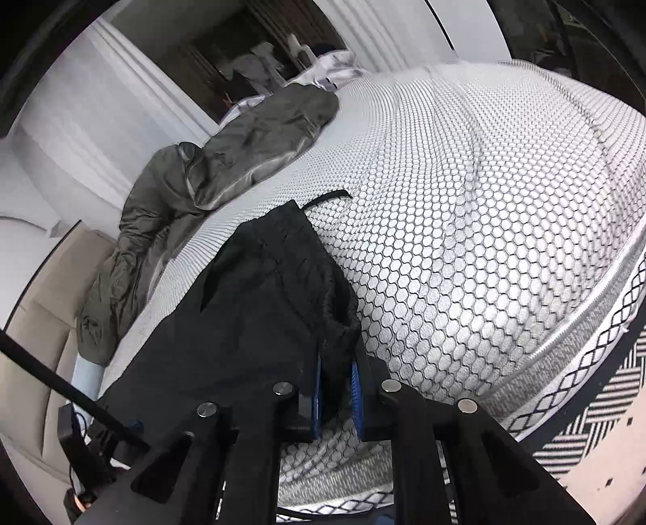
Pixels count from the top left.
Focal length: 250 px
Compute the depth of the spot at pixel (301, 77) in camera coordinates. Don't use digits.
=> One thousand ninety-three millimetres
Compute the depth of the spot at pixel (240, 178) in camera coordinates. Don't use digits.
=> Six hundred forty-nine millimetres
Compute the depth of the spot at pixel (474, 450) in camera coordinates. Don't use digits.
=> Forty-six millimetres
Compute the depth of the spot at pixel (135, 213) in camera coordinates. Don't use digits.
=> Eight hundred twenty-four millimetres
